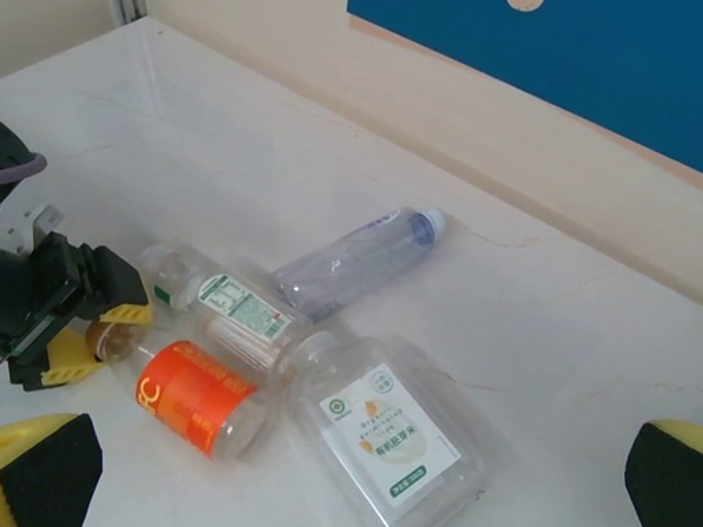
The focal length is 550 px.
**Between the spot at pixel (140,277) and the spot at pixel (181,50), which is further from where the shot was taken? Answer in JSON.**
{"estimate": "spot at pixel (181,50)"}

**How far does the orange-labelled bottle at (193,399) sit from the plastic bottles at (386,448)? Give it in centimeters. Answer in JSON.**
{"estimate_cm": 13.5}

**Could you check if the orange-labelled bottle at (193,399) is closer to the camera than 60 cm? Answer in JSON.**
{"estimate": true}

